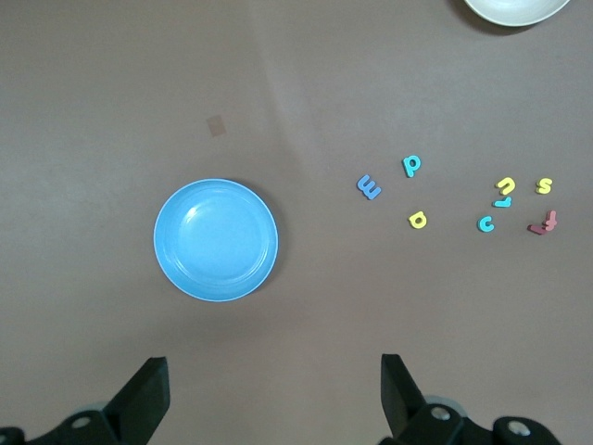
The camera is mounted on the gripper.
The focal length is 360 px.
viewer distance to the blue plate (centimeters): 58.6
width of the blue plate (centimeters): 19.6
